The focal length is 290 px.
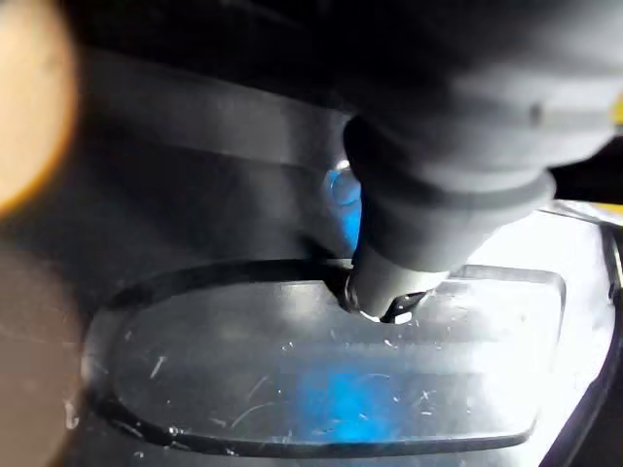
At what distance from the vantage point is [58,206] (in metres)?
0.112

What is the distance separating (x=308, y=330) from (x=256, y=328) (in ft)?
0.072

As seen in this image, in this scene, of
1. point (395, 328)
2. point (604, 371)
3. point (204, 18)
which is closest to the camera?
point (204, 18)

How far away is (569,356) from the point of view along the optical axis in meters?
0.166

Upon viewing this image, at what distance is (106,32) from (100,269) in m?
0.084

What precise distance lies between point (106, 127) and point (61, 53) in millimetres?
26

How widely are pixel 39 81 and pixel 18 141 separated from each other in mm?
23

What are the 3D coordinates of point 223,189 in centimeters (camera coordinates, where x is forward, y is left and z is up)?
(11.6, 3.8, 2.1)

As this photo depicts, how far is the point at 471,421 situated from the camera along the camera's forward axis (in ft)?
0.494

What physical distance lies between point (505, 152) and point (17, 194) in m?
0.153

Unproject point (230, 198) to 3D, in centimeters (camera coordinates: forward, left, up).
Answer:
(11.7, 3.6, 1.7)

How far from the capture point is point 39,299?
0.113 metres

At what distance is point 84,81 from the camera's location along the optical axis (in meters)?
0.105

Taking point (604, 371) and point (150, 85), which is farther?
point (604, 371)

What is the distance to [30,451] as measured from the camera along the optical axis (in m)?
0.112

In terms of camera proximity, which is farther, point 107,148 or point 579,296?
point 579,296

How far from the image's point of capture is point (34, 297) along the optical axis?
11.2 centimetres

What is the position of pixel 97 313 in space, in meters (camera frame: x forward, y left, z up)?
(0.118, 0.089, -0.028)

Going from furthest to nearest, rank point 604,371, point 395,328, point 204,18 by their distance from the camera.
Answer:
point 604,371 → point 395,328 → point 204,18

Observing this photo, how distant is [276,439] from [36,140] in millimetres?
153

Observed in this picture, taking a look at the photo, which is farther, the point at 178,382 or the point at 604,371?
the point at 604,371

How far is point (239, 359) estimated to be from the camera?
0.126m

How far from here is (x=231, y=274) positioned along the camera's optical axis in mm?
120
